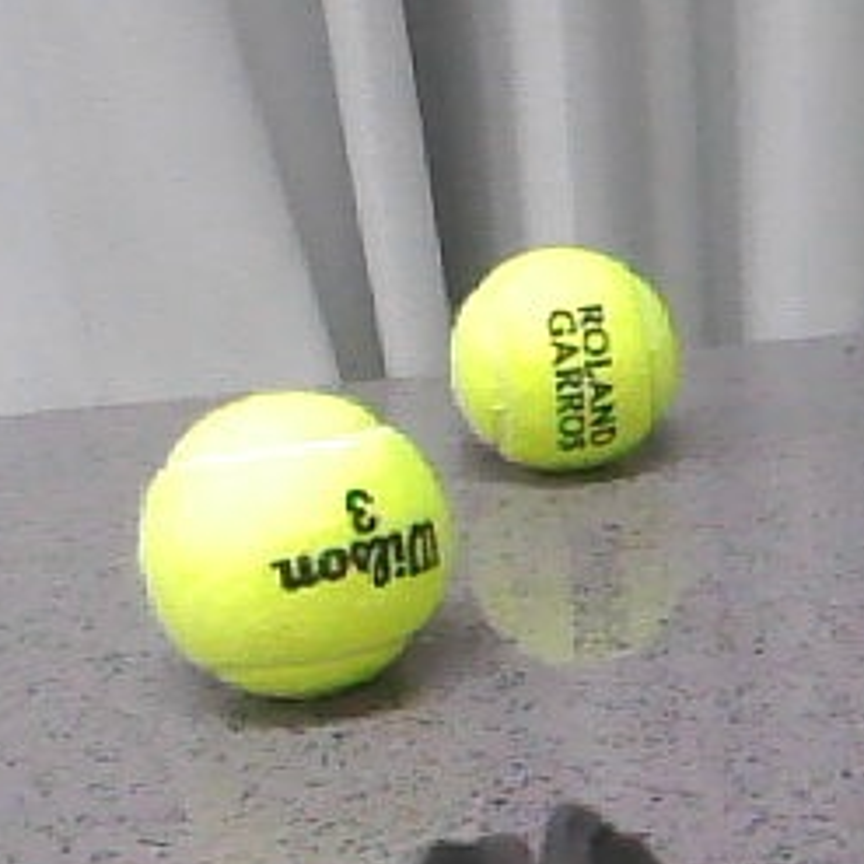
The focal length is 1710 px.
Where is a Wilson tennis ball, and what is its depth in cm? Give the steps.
Position in the image: (292, 515)
Endpoints: (141, 545), (449, 545)
Apparent size = 449 - 141 = 308 px
Real size ≈ 6.6 cm
Distance = focal length * real size / apparent size = 1710 * 6.6 / 308 = 36.6 cm
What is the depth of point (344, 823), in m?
0.332
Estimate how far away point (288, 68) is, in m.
0.632
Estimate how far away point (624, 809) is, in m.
0.328
